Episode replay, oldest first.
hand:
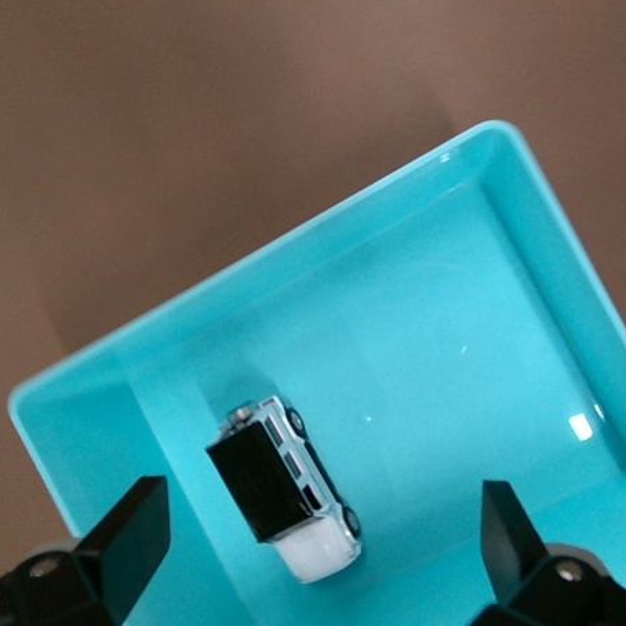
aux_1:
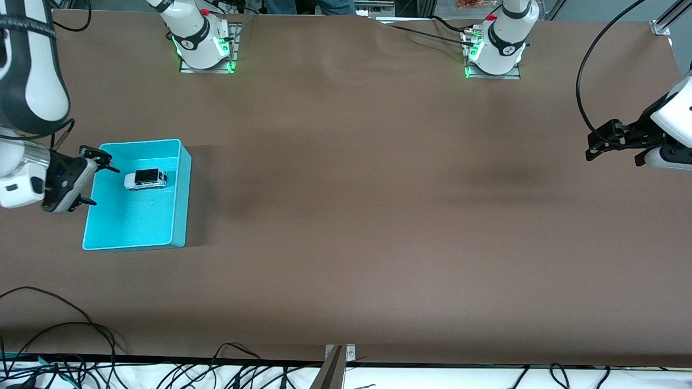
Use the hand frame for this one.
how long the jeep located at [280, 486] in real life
0.113 m or so.
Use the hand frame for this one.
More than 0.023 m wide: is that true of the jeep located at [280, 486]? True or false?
True.
